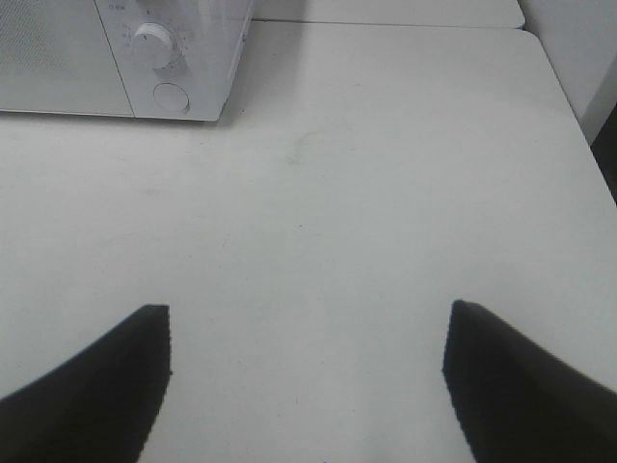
So how far away from us is the point at x=146, y=302 in this picture?

39.8 cm

How far is the point at x=442, y=187 from me, looking through this camera?

47.9 cm

distance from camera to the point at x=40, y=210?

46.1 cm

Out of the point at x=268, y=363 and the point at x=229, y=158, which one is the farther away?

The point at x=229, y=158

how far away is the point at x=87, y=71 from the camera in this shot

48.2 cm

camera to the point at x=496, y=95 distance pls

57.4 cm

Report the point-to-point distance between the point at x=40, y=210 and the point at x=268, y=363.

26.9 cm

